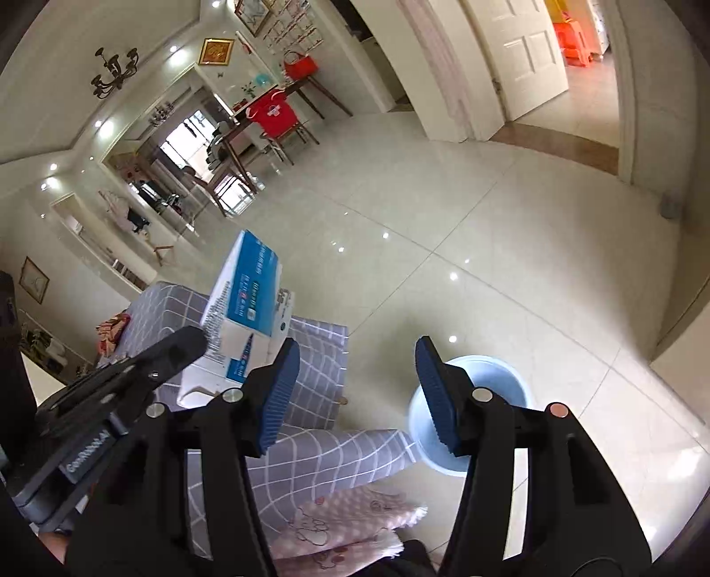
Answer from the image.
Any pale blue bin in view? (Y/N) Y
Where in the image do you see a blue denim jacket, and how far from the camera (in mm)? The camera can't see the blue denim jacket from here.
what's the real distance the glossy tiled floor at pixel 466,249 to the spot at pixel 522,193 That's roughly 379 mm.
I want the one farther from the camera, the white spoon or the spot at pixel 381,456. No white spoon in view, so I can't say.
